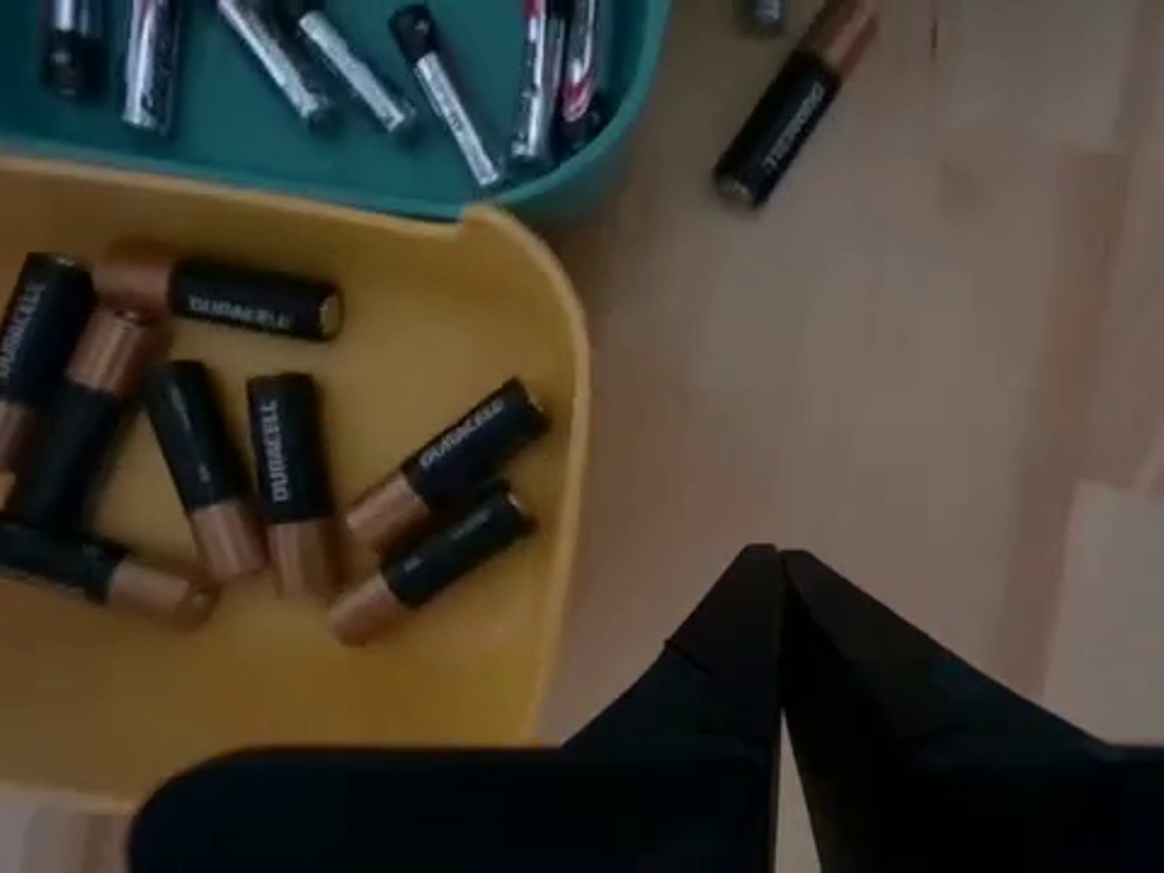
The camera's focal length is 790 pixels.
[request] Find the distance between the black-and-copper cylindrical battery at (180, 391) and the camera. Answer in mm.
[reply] 171 mm
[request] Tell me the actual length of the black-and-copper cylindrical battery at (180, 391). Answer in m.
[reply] 0.049 m
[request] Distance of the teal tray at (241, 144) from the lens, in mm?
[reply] 179 mm
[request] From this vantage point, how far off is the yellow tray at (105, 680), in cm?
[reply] 15.9 cm
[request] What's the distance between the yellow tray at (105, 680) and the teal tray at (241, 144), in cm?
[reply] 12.0 cm
